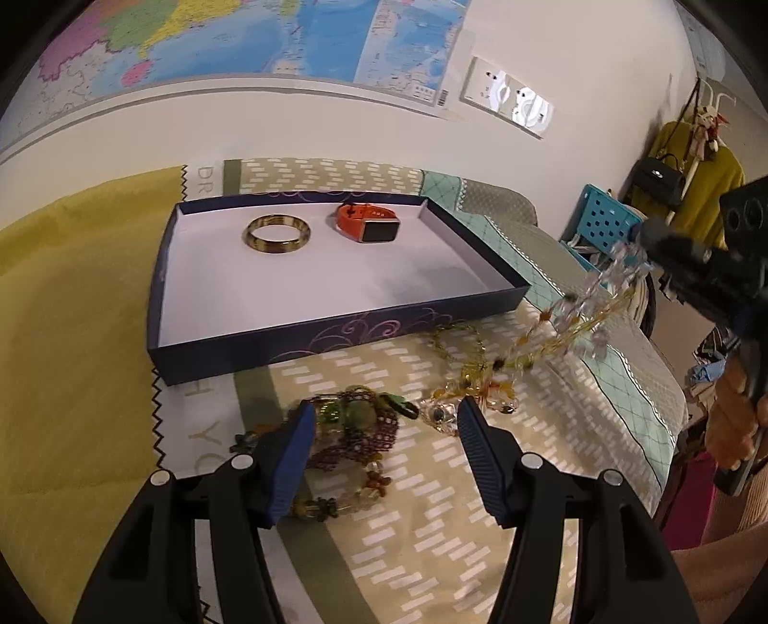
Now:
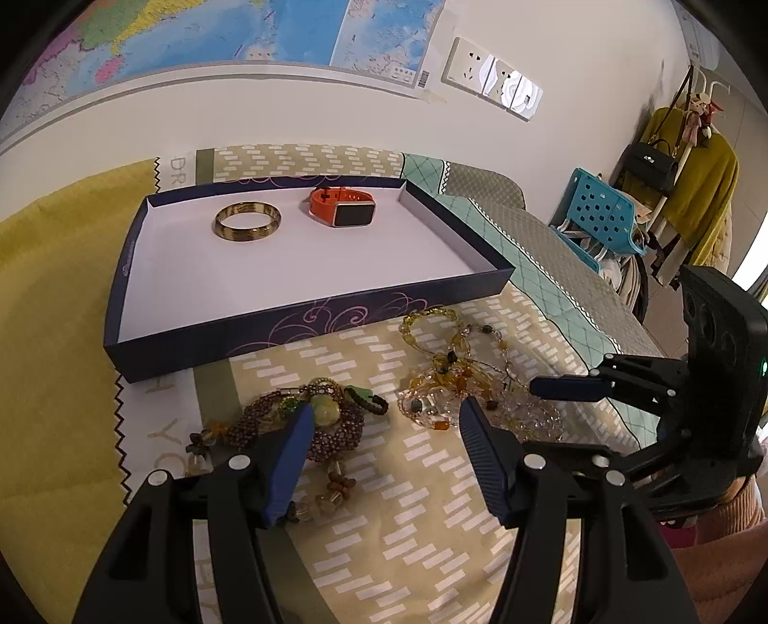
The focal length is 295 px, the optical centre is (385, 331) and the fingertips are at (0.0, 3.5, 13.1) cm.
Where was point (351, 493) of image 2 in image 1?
[386, 490]
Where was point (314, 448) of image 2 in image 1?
[353, 449]
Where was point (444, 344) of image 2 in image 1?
[466, 357]
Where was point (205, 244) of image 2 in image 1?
[237, 254]
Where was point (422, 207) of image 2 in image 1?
[442, 224]
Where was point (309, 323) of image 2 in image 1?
[347, 334]
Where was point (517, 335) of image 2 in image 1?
[532, 349]
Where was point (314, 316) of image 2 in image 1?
[352, 327]
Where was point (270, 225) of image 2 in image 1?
[301, 239]
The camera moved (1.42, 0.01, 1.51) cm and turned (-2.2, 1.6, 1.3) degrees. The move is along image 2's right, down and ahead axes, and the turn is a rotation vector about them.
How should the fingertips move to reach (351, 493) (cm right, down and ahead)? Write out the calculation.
Match in image 1: (386, 490)
Lens distortion: too large to triangulate
Depth by eye ≈ 12.1 cm
Right of the camera ≈ -1.6 cm
Down from the camera ≈ 7.5 cm
Offset = (right, down, depth) − fingertips = (-1.6, 7.5, 12.1) − (0.0, 3.5, 13.1) = (-1.6, 4.0, -1.0) cm
Is that point where the fingertips would close? no
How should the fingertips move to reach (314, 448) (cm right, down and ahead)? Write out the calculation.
Match in image 1: (353, 449)
Lens distortion: too large to triangulate
Depth by eye ≈ 12.5 cm
Right of the camera ≈ -3.3 cm
Down from the camera ≈ 5.4 cm
Offset = (right, down, depth) − fingertips = (-3.3, 5.4, 12.5) − (0.0, 3.5, 13.1) = (-3.3, 1.9, -0.6) cm
Is that point where the fingertips would close? maybe
